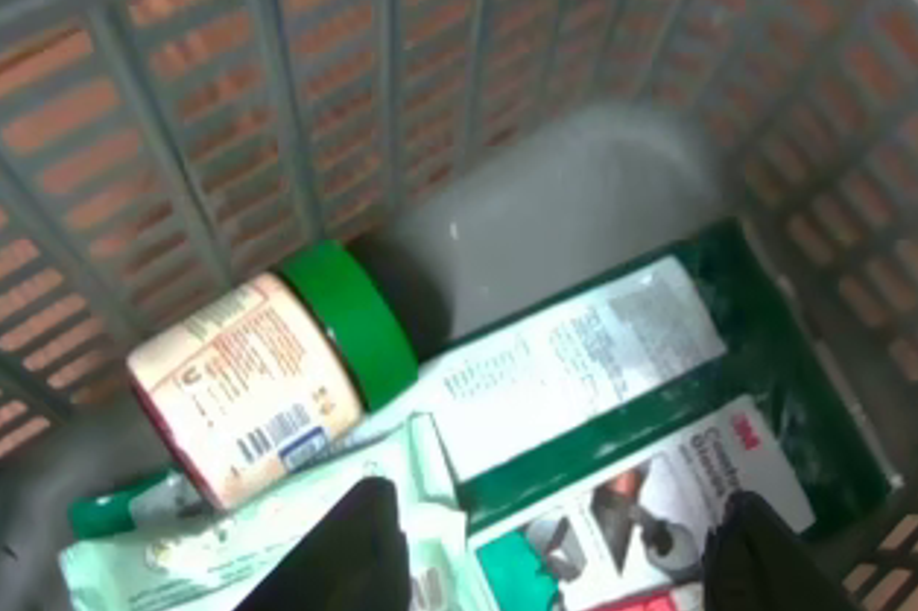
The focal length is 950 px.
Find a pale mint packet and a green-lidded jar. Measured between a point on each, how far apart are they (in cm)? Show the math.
Pale mint packet: pixel (159, 583), depth ≈ 31.9 cm
Green-lidded jar: pixel (287, 361), depth ≈ 32.1 cm
Difference in the image plane ≈ 8.7 cm
Depth difference = 32.1 - 31.9 = 0.2 cm
Distance = √(difference in the image plane² + depth difference²) = √(8.7² + 0.2²) = 8.7 cm
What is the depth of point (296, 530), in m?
0.33
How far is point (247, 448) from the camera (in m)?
0.32
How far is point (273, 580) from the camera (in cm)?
7.4
